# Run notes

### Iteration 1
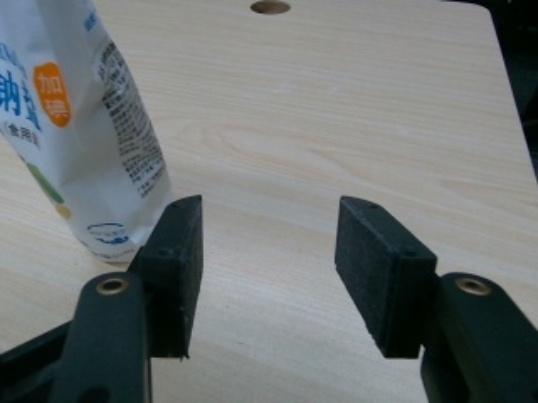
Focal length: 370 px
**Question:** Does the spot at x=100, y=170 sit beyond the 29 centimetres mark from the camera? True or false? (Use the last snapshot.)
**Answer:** False

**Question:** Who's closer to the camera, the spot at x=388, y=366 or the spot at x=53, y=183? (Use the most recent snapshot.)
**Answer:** The spot at x=53, y=183


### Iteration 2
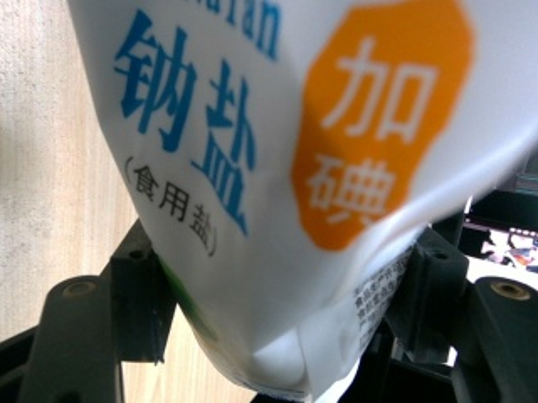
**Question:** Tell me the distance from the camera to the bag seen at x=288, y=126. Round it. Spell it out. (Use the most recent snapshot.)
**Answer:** Five centimetres

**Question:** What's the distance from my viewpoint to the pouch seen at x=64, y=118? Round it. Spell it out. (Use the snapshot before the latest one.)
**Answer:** Eleven centimetres

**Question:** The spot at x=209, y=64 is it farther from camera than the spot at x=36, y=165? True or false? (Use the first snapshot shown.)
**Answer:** True

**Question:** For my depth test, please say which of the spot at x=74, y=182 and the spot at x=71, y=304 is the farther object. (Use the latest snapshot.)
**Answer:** The spot at x=74, y=182

